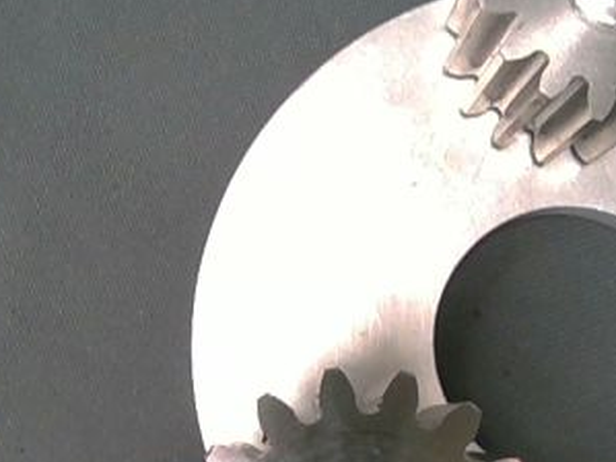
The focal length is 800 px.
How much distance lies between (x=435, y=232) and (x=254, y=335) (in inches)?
1.41

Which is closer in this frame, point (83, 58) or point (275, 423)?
point (275, 423)

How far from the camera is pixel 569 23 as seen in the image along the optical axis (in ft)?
0.42

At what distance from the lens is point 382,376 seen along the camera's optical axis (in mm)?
133

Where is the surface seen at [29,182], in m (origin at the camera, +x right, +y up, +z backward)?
(-0.050, 0.009, -0.144)

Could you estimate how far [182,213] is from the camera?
146 mm

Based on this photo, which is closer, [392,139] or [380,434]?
[380,434]

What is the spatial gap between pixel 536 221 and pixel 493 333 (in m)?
0.02

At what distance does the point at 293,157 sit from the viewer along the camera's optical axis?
5.45 inches

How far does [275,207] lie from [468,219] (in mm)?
33

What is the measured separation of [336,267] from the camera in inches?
5.36

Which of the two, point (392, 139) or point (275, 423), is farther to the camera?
point (392, 139)

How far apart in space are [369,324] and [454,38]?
0.05 m

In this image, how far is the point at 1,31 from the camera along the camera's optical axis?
148mm

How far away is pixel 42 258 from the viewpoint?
0.463 feet

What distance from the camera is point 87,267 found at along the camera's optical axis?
0.14 m

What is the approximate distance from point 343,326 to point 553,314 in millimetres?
43

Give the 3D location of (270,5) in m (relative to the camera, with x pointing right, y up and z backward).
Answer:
(-0.007, 0.042, -0.155)

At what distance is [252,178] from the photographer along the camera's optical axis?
0.453 feet

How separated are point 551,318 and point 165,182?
0.249 ft

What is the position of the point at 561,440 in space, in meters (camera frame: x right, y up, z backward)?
(0.047, -0.039, -0.145)
